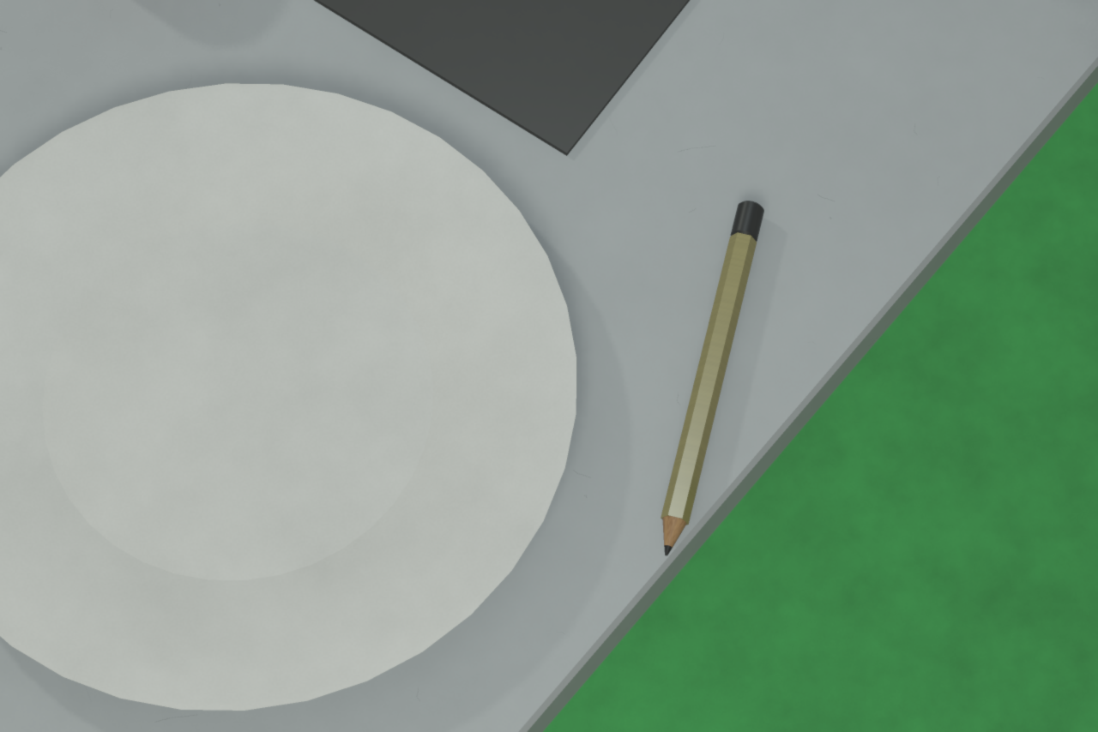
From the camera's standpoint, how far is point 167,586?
1.005 m

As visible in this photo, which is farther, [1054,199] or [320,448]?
[1054,199]

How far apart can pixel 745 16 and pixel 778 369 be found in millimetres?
157

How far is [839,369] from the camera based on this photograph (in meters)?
1.054

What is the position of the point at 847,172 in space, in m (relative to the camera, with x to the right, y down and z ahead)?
(0.118, -0.076, 1.084)

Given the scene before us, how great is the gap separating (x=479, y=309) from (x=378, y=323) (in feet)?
0.130

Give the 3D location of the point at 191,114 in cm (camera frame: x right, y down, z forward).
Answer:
(-13.9, -9.8, 107.4)

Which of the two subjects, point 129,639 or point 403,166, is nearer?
point 129,639

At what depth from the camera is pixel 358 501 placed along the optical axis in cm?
102.2

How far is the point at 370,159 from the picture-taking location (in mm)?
1069

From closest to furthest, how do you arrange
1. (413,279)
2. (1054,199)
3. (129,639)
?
(129,639), (413,279), (1054,199)

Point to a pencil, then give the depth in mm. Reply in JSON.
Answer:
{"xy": [710, 372], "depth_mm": 1037}

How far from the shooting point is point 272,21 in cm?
111.1

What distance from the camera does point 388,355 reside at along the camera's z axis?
41.18 inches

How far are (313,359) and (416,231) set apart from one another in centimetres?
6.4

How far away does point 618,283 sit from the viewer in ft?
3.489

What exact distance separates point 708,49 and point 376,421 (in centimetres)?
20.9

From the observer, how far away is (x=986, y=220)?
6.888 feet
